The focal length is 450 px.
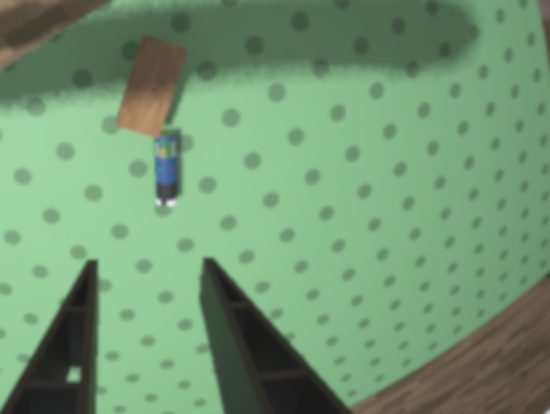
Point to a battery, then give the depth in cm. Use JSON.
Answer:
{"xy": [165, 167], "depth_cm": 39.7}

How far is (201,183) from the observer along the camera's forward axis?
1.442 feet

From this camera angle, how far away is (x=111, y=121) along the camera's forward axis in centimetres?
38.1

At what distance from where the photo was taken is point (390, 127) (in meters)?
0.484

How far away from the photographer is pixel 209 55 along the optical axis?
38.5cm

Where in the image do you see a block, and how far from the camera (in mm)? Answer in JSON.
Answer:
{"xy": [151, 85], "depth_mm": 347}

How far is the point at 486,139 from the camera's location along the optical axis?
0.544 metres

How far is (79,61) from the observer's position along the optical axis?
1.139 ft

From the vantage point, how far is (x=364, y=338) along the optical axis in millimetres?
634

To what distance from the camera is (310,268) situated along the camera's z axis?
535mm
